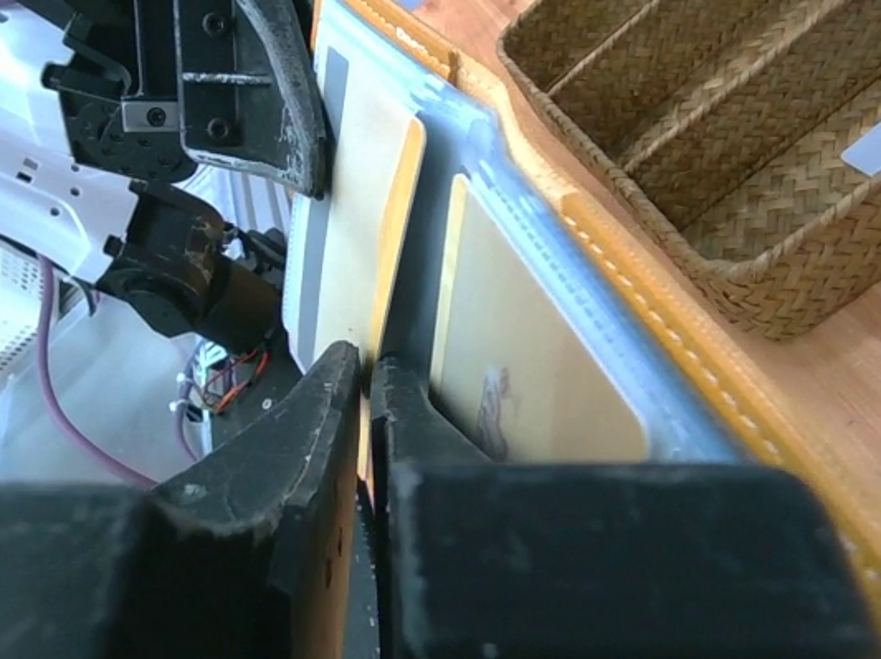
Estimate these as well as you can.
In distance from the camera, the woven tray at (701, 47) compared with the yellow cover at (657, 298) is farther.
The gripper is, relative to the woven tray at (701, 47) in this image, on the left.
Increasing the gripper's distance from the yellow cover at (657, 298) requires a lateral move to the left.
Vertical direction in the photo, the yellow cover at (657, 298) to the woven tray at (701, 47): up.
